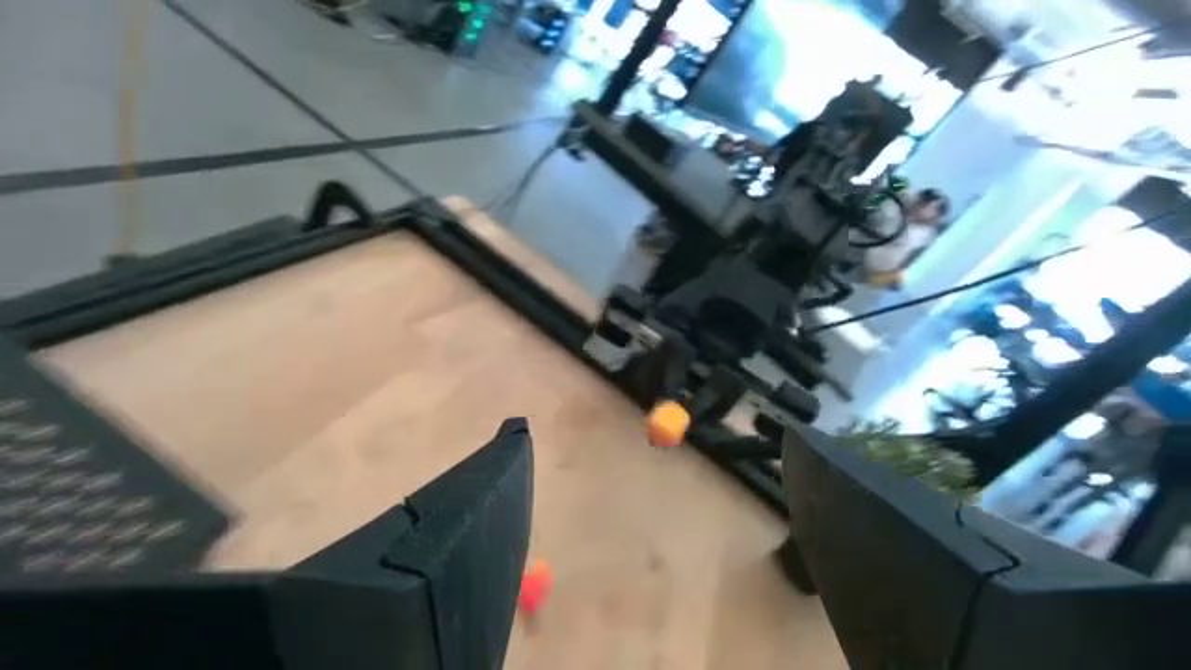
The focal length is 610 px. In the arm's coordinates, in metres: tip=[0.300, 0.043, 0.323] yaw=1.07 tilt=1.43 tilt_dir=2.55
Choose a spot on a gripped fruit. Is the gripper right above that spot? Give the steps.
Gripped fruit: at (667, 427)
Going straight down, the gripper lands: below the picture
Error right in the picture ≈ 0.129 m
Error up in the picture ≈ 0.250 m
Picture right, in the arm's axes = (cos(yaw), sin(yaw)) = (cos(1.07), sin(1.07)) = (0.480, 0.877)
Picture up, in the arm's axes = (-sin(yaw), cos(yaw)) = (-0.877, 0.480)
Move = error right * picture right + error up * picture up = 0.129 * (0.480, 0.877) + 0.250 * (-0.877, 0.480) = (-0.157, 0.233) m
Target = tip + move = (0.300, 0.043) + (-0.157, 0.233) = (0.143, 0.276) m
Length of the move = sqrt((-0.157)^2 + 0.233^2) = 0.281 m
Lined up (within 0.02 m)? 0.281 >= 0.02, so no
